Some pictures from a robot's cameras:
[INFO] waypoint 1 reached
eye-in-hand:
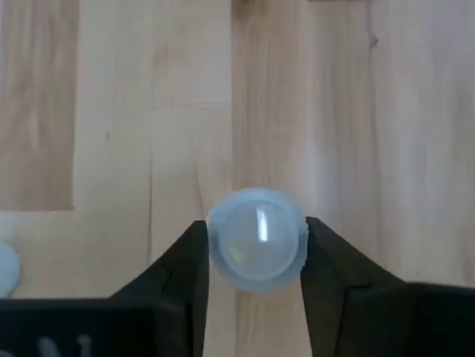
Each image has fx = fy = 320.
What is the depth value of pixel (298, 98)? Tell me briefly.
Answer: Pixel (298, 98) appears at a camera distance of 17.9 centimetres.
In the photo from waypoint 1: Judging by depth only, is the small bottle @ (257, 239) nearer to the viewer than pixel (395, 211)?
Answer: Yes.
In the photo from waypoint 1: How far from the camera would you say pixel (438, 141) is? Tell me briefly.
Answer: Judging by eye, pixel (438, 141) is 18.0 centimetres from the camera.
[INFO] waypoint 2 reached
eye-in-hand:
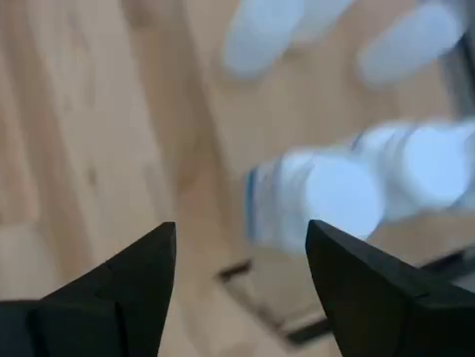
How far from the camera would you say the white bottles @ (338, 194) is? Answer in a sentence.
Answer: The camera is separated from the white bottles @ (338, 194) by 14.3 centimetres.
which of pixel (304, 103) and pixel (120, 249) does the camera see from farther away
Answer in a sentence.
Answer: From the camera's viewpoint, the farther of pixel (304, 103) and pixel (120, 249) is pixel (120, 249).
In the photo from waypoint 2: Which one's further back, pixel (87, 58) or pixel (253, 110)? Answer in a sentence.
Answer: Comparing pixel (87, 58) with pixel (253, 110), the object at greater depth is pixel (87, 58).
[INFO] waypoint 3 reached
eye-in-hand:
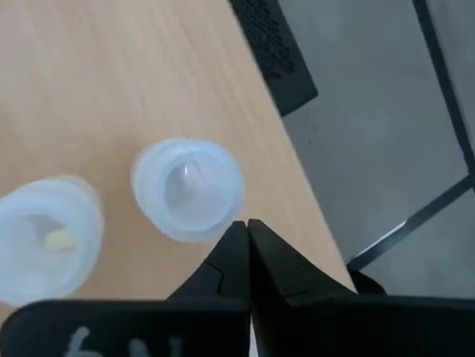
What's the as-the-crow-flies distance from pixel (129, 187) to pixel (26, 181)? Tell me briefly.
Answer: Straight-line distance, pixel (129, 187) to pixel (26, 181): 4.2 centimetres.
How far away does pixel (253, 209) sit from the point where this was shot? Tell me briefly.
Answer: Pixel (253, 209) is at a depth of 16.6 centimetres.
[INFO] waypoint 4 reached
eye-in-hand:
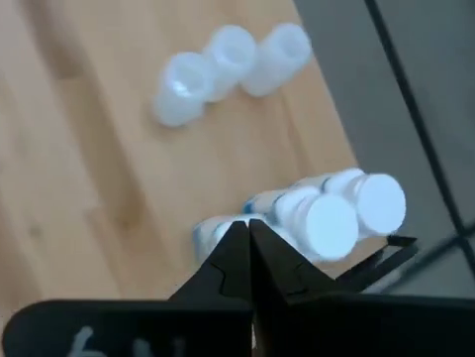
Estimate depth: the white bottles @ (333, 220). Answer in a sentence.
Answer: In this image, the depth of the white bottles @ (333, 220) is roughly 19.4 centimetres.
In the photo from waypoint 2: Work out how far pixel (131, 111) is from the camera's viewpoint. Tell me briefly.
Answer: Pixel (131, 111) has a depth from the camera of 33.8 centimetres.
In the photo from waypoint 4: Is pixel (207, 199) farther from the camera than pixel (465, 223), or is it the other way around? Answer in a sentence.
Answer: Comparing pixel (207, 199) with pixel (465, 223), the object at greater depth is pixel (465, 223).
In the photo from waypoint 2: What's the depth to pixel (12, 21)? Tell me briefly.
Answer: The camera depth at pixel (12, 21) is 31.0 centimetres.
